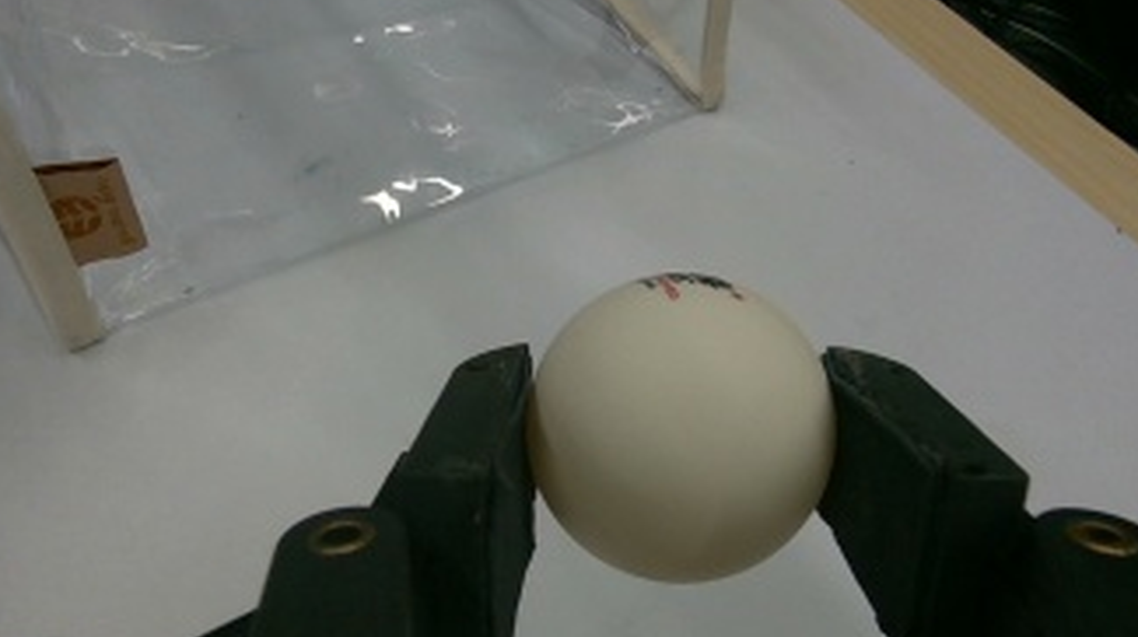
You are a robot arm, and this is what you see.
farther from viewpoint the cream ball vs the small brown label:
the small brown label
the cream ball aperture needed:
3.3 cm
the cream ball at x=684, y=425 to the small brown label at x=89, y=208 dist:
18.6 cm
